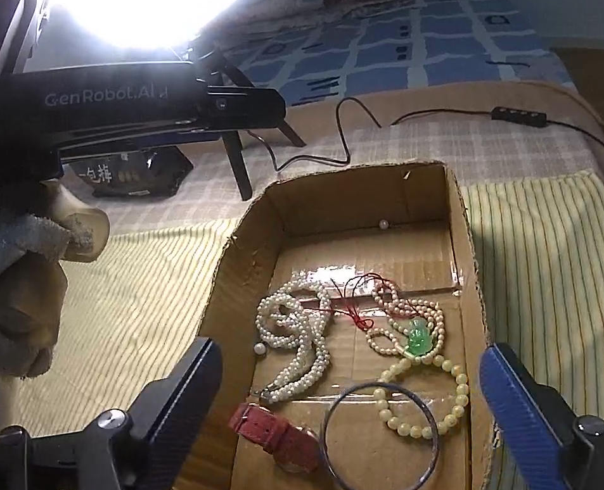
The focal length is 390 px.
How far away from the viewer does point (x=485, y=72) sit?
54.2 centimetres

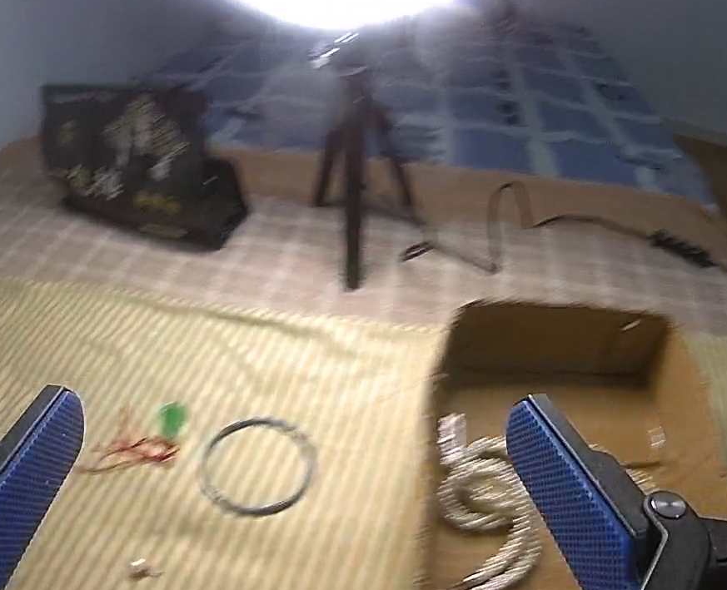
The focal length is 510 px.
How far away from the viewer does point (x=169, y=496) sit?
28.3 centimetres

